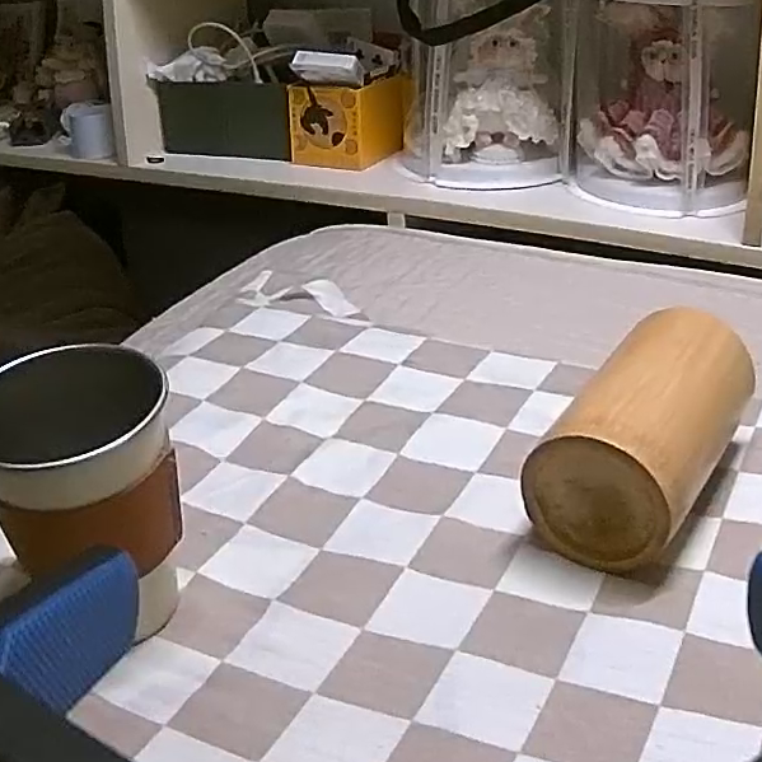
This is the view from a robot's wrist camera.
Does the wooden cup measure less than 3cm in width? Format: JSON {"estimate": false}
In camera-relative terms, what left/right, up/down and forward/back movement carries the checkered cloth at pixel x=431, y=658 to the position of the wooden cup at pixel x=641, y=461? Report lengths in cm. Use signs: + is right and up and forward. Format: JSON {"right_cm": 8.0, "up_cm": 7.5, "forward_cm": 1.0}
